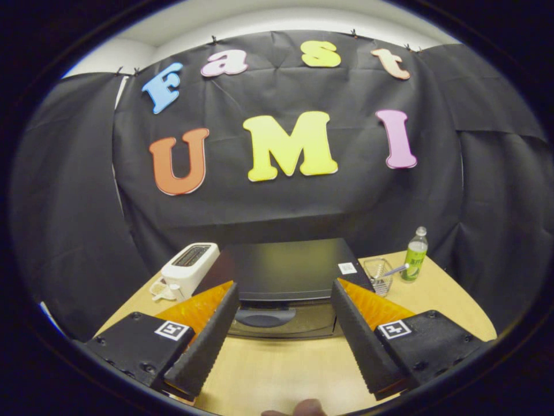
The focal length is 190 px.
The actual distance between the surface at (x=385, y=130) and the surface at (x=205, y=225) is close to 87.7 cm.
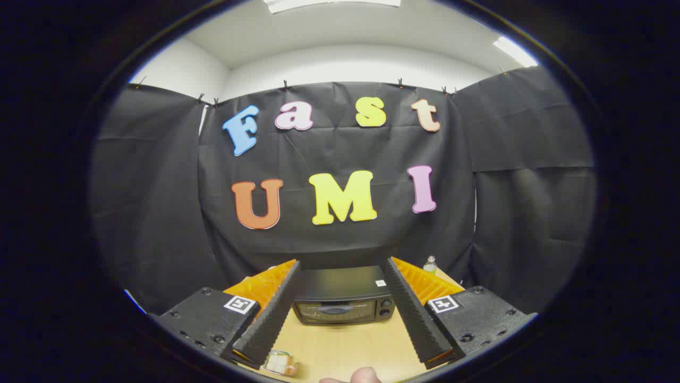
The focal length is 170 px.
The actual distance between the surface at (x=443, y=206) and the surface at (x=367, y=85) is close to 102.3 cm.
